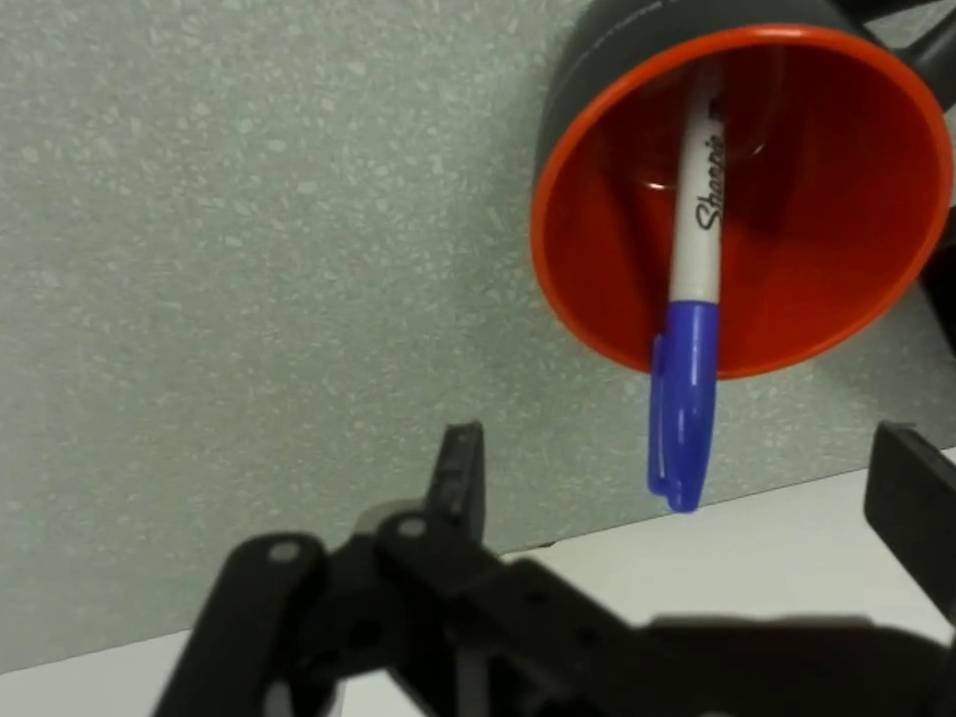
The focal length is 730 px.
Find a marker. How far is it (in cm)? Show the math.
Pixel: (685, 345)
Endpoints: (679, 511), (695, 71)
Size in the image = sqrt((695 - 679)**2 + (511 - 71)**2) = 440 px
Real size ~ 11.0 cm
Distance = focal length * real size / size in the image = 730 * 11.0 / 440 = 18.2 cm
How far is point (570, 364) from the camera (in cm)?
30.6
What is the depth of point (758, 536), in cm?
38.5
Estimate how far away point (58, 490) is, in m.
0.368
